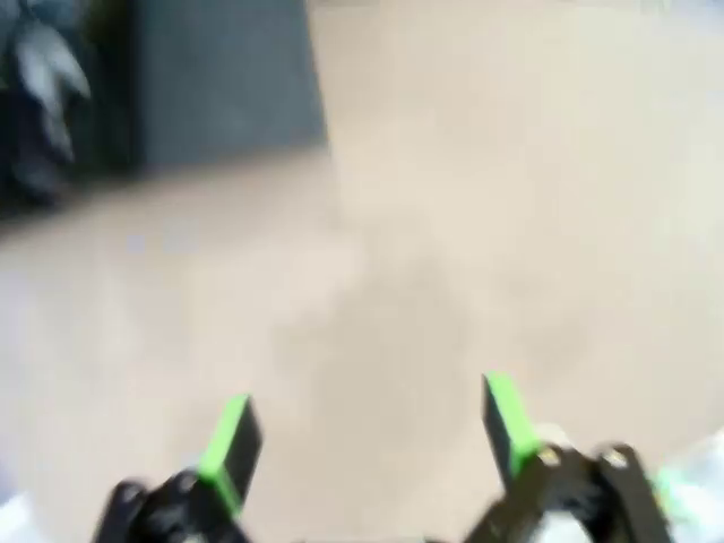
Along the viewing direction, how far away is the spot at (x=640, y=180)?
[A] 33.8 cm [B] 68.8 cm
A
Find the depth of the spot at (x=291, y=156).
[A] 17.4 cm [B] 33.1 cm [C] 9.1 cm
B
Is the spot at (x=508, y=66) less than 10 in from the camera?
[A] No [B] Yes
A
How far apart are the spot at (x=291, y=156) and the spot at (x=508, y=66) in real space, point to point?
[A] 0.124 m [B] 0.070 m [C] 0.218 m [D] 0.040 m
C
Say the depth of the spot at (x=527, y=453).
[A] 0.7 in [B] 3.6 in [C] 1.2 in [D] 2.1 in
B
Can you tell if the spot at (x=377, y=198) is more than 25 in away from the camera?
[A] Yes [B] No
B
